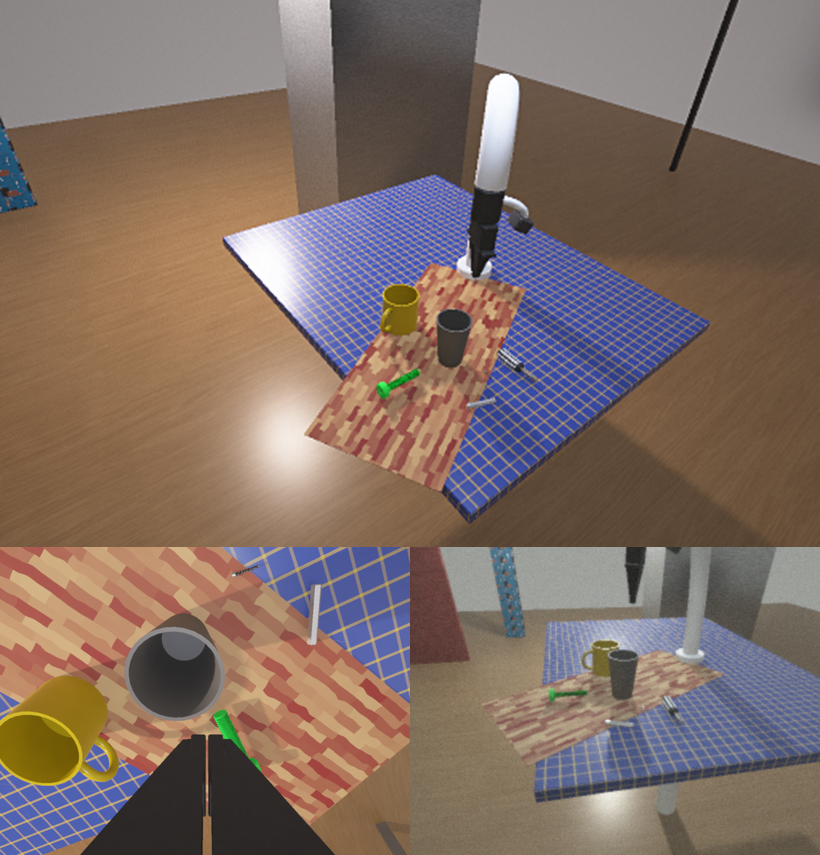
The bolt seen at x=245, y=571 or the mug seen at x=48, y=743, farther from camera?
mug
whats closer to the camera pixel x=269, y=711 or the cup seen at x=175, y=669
cup seen at x=175, y=669
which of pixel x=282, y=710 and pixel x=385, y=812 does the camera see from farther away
pixel x=385, y=812
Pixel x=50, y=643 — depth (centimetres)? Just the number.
32.2
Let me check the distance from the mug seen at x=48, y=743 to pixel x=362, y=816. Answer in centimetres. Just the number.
147.1
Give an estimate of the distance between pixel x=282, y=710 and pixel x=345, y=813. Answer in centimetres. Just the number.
128.7
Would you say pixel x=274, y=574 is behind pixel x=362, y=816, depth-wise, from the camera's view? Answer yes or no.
no
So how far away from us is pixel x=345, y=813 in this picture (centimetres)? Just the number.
141.4
